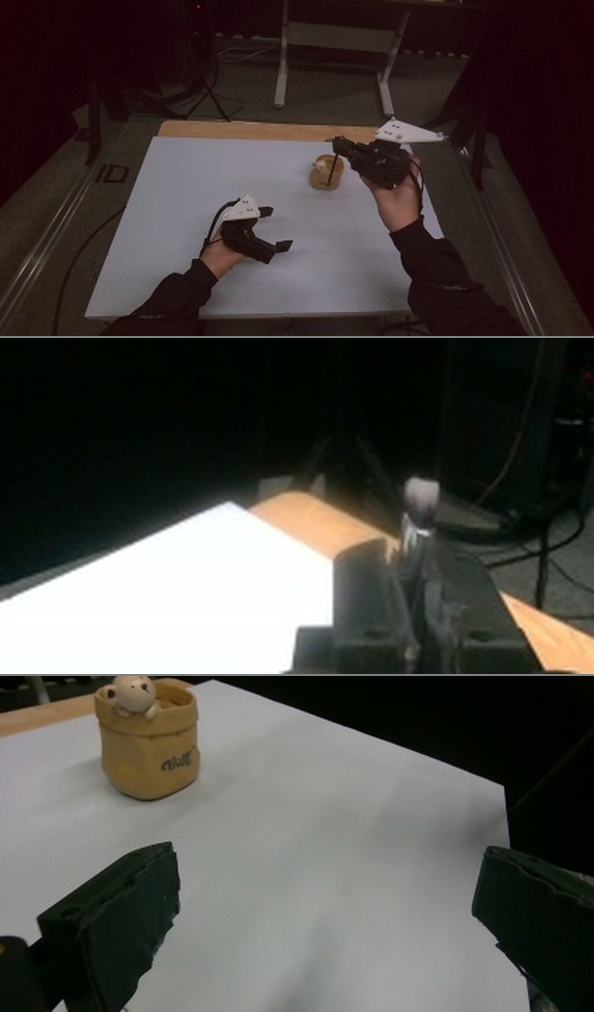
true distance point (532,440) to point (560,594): 0.41 m
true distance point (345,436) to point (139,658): 1.24 m
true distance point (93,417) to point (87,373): 0.08 m
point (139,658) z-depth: 0.50 m
